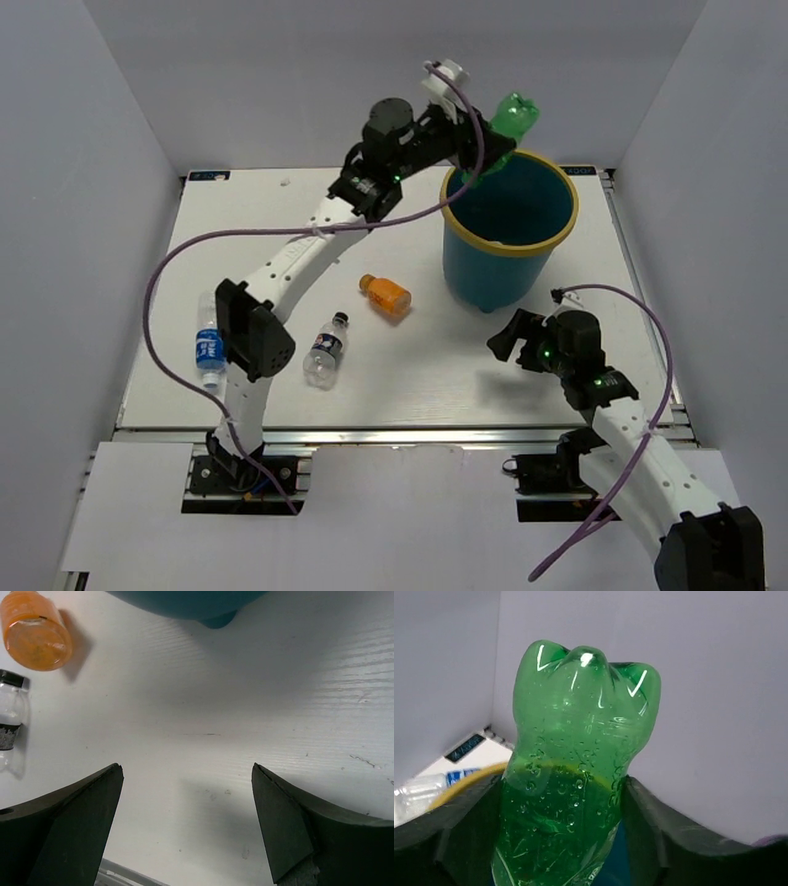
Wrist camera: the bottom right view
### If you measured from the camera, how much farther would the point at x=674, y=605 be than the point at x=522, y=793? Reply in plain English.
Close to 37.4 cm.

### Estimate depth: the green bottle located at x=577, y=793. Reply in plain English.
Close to 12.9 cm.

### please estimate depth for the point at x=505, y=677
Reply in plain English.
Close to 71.7 cm.

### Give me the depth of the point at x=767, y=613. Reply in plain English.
About 46.0 cm.

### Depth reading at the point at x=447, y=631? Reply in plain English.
Roughly 53.2 cm from the viewpoint.

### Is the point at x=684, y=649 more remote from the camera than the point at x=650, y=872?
yes

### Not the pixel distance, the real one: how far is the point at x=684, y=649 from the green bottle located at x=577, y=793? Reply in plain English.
Estimated: 46.7 cm.

